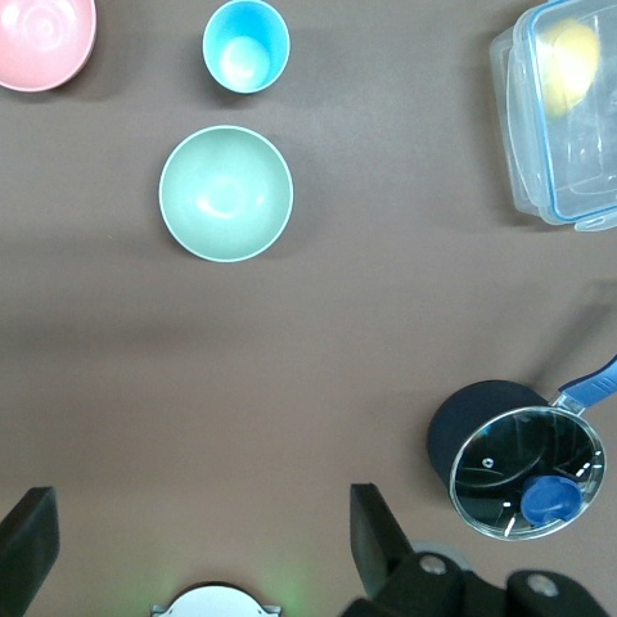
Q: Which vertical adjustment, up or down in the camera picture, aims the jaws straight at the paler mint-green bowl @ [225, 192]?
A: Up
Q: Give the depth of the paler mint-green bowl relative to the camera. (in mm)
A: Around 545 mm
